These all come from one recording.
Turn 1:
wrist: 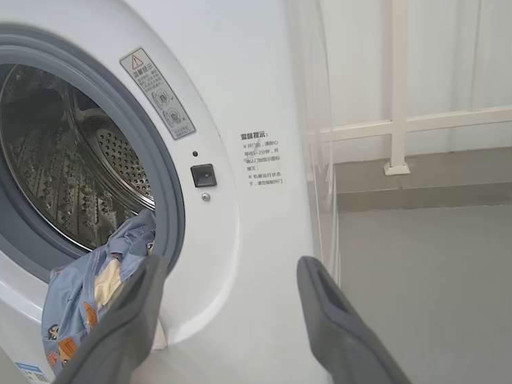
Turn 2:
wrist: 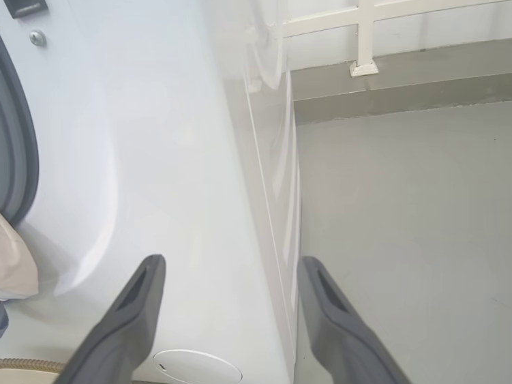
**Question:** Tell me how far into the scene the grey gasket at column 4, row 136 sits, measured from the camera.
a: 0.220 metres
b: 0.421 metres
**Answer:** a

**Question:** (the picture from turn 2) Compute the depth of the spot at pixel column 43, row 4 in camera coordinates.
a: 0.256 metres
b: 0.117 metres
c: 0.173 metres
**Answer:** c

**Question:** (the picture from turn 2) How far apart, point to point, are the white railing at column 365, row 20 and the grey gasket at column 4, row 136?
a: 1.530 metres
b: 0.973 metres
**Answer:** b

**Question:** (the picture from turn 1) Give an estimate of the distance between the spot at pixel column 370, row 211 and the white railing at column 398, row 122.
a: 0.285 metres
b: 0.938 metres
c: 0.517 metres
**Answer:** a

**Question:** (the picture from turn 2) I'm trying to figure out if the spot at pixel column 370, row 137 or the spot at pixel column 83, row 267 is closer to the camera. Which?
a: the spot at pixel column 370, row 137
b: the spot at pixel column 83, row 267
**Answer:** b

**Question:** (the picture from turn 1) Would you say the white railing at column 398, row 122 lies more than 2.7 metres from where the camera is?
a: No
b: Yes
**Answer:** a

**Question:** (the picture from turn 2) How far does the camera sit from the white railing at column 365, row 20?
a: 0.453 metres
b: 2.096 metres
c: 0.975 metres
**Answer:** c

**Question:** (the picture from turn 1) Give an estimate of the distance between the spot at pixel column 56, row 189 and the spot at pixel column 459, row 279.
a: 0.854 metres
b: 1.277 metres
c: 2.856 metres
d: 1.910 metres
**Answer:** a

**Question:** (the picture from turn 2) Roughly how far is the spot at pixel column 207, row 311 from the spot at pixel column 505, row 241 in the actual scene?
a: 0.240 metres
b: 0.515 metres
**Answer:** b

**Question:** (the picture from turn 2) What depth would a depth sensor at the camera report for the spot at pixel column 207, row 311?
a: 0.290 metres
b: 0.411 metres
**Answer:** a

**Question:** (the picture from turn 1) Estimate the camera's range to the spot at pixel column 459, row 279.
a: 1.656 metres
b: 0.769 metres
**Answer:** b

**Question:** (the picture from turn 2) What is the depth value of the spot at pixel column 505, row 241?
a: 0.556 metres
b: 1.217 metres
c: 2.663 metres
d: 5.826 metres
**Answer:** a

